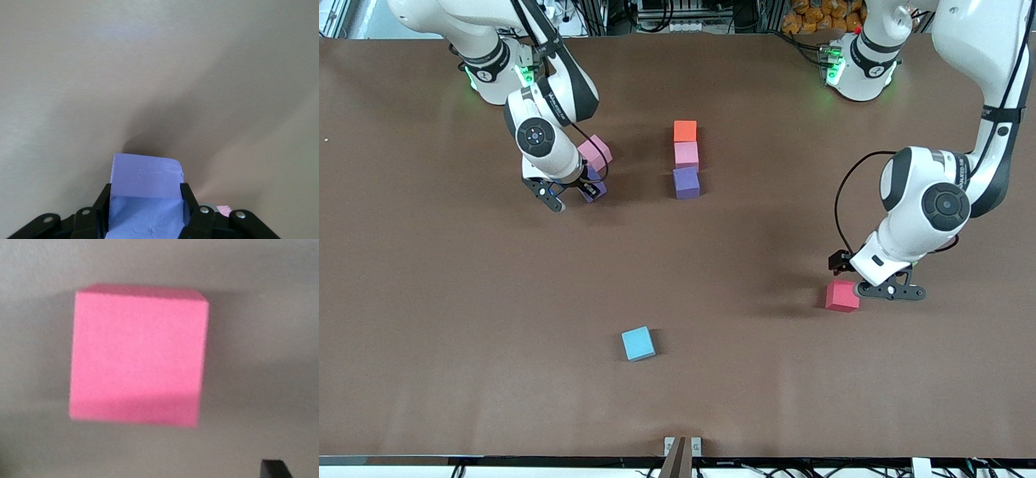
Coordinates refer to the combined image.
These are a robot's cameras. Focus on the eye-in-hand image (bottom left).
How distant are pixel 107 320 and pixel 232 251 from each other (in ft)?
0.304

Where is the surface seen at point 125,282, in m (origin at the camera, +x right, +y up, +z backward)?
(-0.020, 0.044, -0.257)

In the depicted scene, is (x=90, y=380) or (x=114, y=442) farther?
(x=114, y=442)

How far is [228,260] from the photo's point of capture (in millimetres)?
254

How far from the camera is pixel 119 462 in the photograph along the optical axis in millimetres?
283

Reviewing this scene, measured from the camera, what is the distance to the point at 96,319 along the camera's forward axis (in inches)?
8.02

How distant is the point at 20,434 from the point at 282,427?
0.159m

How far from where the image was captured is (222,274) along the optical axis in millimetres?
256

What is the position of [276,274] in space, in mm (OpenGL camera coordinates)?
(67, 49, -256)

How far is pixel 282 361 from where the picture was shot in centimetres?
26.8

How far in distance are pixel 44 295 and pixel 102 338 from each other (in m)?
0.073

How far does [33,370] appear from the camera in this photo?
270 millimetres

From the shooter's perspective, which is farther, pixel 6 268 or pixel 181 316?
pixel 6 268

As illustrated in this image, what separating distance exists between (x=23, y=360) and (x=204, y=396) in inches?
4.32

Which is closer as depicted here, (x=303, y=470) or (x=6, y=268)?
(x=6, y=268)

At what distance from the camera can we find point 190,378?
8.24 inches

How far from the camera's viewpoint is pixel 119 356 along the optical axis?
208 millimetres
